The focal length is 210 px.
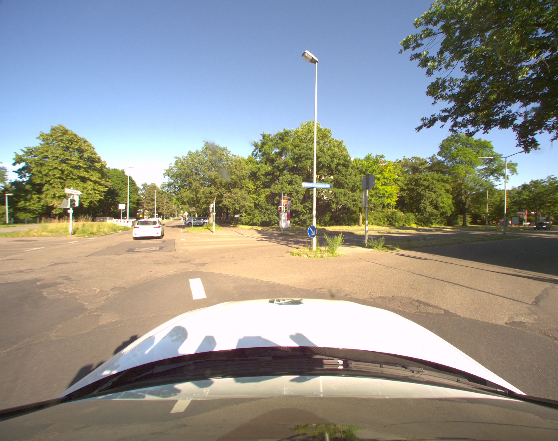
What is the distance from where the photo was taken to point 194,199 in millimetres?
27652

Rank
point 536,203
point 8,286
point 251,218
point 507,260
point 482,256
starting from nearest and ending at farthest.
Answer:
point 8,286 → point 507,260 → point 482,256 → point 251,218 → point 536,203

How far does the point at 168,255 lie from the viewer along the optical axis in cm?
851

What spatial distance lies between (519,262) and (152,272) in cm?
1381

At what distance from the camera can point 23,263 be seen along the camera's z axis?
21.6ft

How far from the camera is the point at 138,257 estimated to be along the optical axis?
7.90 metres

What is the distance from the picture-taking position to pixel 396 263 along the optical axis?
764 cm

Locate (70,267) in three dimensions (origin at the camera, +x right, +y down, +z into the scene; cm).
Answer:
(-633, 141, 623)

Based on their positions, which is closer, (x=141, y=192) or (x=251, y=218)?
(x=251, y=218)

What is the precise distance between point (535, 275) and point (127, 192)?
70.7m

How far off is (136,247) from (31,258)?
3207mm

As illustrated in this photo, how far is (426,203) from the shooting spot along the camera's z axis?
45545mm

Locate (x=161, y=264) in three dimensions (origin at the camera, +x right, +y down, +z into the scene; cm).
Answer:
(-391, 144, 673)

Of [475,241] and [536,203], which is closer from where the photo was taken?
[475,241]

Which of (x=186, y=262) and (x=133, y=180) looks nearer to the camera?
(x=186, y=262)

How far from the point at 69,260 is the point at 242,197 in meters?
20.4

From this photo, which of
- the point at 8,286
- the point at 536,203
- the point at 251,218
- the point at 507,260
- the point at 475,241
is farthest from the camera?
the point at 536,203

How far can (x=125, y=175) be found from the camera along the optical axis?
58129mm

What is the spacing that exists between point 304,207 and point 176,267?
27139mm

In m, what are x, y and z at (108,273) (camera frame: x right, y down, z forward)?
(-4.62, 1.42, 5.54)

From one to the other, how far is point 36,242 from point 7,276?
33.7ft

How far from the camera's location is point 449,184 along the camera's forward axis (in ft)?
158

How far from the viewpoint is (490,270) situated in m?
7.09
